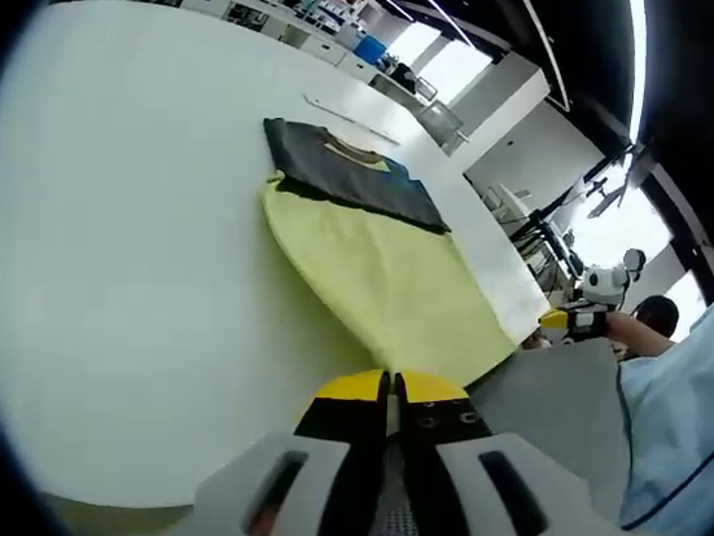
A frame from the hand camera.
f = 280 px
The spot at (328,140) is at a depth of 15.8 in.
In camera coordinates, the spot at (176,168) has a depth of 8.3 in.
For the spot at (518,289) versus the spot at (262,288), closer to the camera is the spot at (262,288).
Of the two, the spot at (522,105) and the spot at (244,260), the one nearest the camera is the spot at (244,260).
